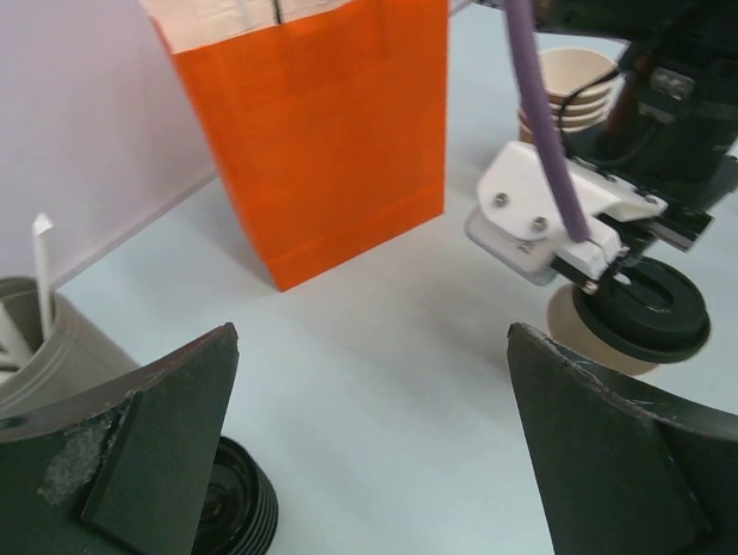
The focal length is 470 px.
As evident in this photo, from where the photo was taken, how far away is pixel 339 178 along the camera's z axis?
1.387ft

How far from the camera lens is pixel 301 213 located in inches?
16.97

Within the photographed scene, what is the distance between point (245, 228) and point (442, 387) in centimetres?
24.1

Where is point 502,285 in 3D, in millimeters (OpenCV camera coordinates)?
(137, 9, 475)

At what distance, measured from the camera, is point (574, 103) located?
43.3cm

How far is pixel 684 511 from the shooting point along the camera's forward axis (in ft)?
0.209

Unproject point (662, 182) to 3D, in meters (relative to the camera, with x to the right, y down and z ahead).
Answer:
(0.137, -0.045, 0.214)

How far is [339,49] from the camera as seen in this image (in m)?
0.332

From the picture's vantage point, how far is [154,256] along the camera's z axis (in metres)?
0.557

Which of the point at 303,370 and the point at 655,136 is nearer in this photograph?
the point at 655,136

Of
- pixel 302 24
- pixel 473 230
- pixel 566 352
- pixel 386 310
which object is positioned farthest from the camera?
pixel 386 310

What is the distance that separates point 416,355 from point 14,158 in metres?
0.446

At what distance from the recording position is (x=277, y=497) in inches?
14.78

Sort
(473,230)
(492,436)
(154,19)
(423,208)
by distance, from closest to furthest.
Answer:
1. (473,230)
2. (154,19)
3. (492,436)
4. (423,208)

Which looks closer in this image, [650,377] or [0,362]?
[0,362]

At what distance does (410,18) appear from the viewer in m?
0.344

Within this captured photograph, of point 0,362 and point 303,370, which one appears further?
point 303,370

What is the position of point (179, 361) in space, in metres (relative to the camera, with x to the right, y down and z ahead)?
(-0.045, 0.020, 0.112)

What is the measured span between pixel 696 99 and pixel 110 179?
0.572 m

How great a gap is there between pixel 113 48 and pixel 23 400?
368 millimetres

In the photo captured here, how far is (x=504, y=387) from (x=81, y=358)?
1.116ft

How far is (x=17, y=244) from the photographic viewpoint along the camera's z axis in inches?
20.13

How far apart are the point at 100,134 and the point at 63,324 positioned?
28.3 cm
